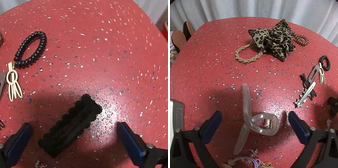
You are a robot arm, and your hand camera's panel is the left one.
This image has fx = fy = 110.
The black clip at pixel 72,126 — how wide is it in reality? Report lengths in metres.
0.025 m
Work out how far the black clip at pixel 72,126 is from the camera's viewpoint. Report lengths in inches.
3.9 in
